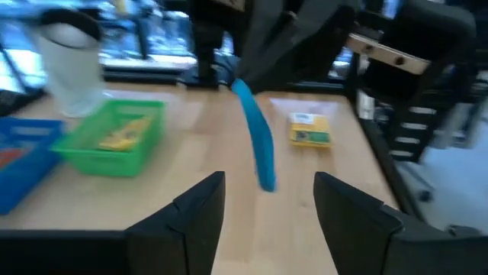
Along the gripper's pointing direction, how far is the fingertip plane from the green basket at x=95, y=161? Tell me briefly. Roughly 22.1 centimeters.
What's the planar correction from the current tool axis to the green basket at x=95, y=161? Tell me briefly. You'd move 22.6 centimeters left and 9.3 centimeters down.
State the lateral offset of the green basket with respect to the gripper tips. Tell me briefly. 22.6 centimeters left, roughly.
